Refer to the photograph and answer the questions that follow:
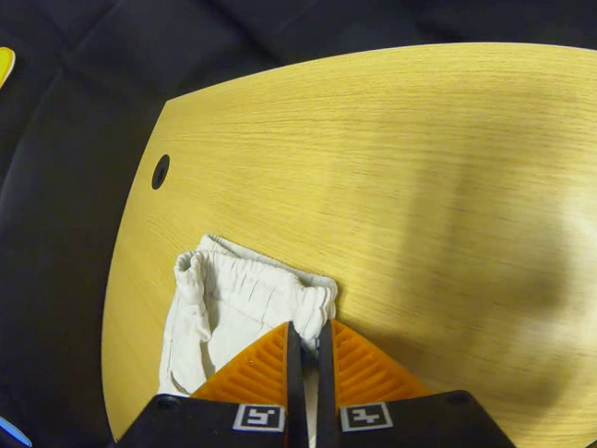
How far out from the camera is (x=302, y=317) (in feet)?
0.46

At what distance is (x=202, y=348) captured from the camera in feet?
0.65

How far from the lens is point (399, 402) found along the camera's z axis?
0.216ft

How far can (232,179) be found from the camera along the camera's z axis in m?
0.27

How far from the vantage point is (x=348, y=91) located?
203mm

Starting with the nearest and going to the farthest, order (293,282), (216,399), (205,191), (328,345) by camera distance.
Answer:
1. (216,399)
2. (328,345)
3. (293,282)
4. (205,191)

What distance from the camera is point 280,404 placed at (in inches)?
3.06

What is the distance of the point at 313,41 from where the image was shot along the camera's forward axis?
1.816ft

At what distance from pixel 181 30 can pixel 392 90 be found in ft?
1.92

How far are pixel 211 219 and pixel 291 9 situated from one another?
0.55m

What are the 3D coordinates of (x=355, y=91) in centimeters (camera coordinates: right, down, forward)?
(4.3, -11.1, 19.8)

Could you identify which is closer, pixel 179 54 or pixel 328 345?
pixel 328 345

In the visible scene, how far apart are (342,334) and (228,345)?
10.0cm

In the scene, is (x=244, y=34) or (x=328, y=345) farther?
(x=244, y=34)

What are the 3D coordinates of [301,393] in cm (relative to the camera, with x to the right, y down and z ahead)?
(0.1, 6.4, 8.4)

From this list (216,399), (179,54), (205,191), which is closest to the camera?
(216,399)

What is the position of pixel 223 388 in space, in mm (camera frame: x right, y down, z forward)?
(-26, 65, 86)

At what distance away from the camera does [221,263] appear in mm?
201

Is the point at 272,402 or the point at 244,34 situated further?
the point at 244,34

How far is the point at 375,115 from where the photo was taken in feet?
0.60

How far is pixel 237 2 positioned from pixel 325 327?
69.6 cm

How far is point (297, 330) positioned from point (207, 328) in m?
0.10

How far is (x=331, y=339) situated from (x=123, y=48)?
0.70 metres
